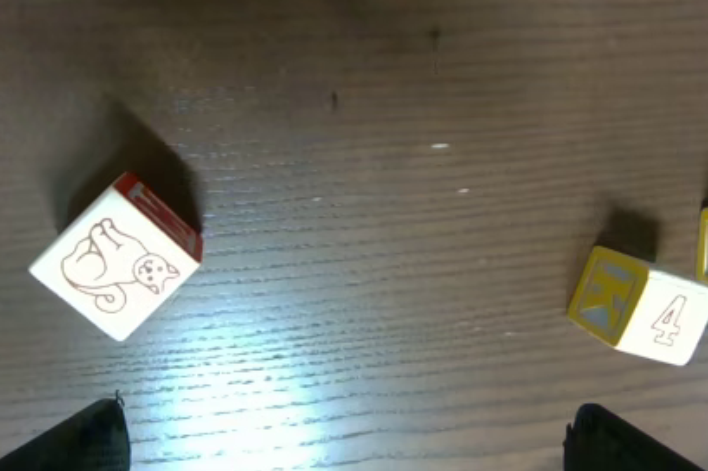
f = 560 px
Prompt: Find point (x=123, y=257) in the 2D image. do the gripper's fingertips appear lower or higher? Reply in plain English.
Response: The gripper's fingertips are lower in the 2D image.

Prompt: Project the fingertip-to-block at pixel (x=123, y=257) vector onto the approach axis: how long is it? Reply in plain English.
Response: 2.1 in.

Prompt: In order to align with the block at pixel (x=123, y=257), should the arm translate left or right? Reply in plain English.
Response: Left, I think.

